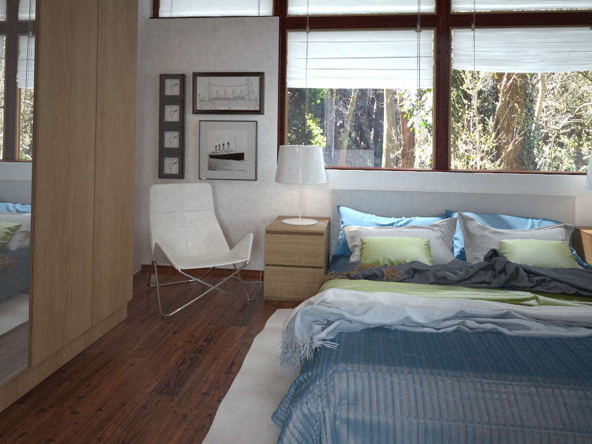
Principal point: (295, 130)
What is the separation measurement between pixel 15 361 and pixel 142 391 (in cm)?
60

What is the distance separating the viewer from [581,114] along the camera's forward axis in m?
4.06

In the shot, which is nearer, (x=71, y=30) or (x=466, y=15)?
(x=71, y=30)

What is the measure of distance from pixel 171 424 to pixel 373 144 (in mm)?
2732

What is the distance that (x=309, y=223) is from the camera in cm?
379

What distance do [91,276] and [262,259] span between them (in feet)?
6.46

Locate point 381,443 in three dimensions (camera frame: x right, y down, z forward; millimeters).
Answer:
(293, 1068, 1724)

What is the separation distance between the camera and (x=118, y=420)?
2.06 meters

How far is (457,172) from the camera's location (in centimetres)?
406

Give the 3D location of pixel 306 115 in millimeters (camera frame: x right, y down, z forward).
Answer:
(92, -126, 4352)

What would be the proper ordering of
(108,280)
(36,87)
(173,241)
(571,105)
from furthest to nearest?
(571,105)
(173,241)
(108,280)
(36,87)

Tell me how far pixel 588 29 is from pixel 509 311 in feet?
8.98

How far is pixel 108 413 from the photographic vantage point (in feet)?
6.92

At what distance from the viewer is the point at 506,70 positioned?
13.5 ft

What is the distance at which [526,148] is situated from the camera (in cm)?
411

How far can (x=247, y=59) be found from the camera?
4.29m

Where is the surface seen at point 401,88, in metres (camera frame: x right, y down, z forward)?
(0.89, -0.35, 4.25)

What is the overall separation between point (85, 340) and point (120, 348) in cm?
33

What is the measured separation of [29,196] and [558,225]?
11.0ft

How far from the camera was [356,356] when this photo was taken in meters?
2.00

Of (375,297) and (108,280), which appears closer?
(375,297)

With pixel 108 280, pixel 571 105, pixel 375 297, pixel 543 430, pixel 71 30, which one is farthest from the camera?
pixel 571 105

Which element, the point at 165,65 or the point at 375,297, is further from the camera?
the point at 165,65
